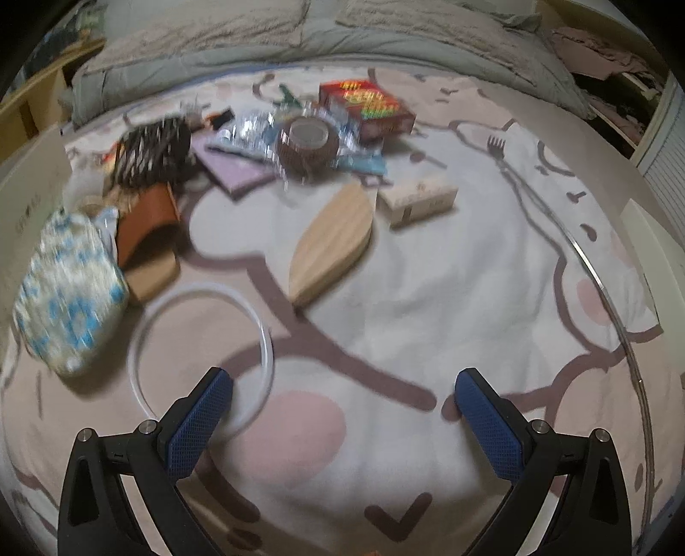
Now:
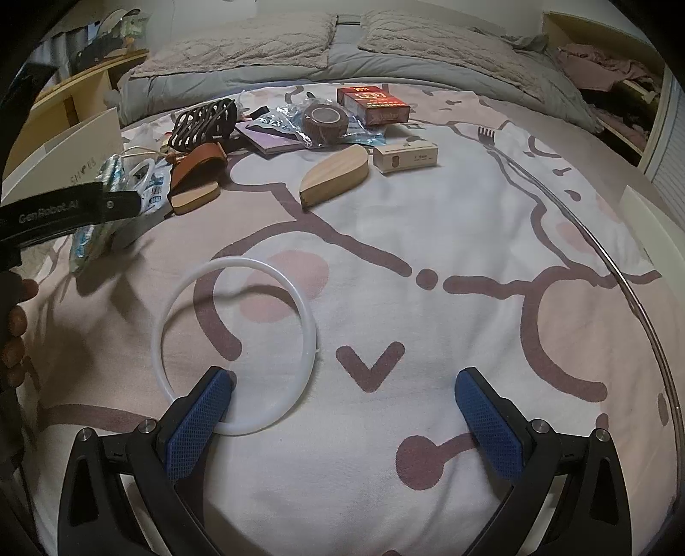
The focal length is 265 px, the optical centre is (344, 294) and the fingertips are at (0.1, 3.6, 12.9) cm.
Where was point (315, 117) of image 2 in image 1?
[295, 137]
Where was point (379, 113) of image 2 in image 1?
[378, 127]
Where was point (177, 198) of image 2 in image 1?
[129, 281]
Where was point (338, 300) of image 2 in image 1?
[359, 461]
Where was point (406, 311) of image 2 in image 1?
[432, 461]
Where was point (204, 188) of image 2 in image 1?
[159, 267]
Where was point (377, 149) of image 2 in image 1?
[383, 196]
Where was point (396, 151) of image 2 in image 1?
[409, 201]
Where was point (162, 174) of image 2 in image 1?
[107, 235]
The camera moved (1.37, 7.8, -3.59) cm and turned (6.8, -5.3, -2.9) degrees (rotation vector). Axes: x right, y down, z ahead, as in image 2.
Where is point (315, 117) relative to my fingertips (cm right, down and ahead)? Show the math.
Same point in image 1: (295, 137)
Lens distortion: too large to triangulate
Estimated depth ≈ 21.1 cm
Right of the camera ≈ -2.8 cm
Down from the camera ≈ -16.9 cm
Offset = (right, down, depth) - fingertips = (-2.8, -16.9, 21.1) - (0.1, 3.6, 12.9) = (-2.9, -20.5, 8.2) cm
Would the fingertips close on that exact spot? no
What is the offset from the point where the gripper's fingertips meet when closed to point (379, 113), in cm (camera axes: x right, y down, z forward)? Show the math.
Same point in image 1: (378, 127)
Lens distortion: too large to triangulate
Estimated depth ≈ 23.0 cm
Right of the camera ≈ 3.7 cm
Down from the camera ≈ -19.0 cm
Offset = (right, down, depth) - fingertips = (3.7, -19.0, 23.0) - (0.1, 3.6, 12.9) = (3.6, -22.6, 10.1) cm
Would the fingertips close on that exact spot? no
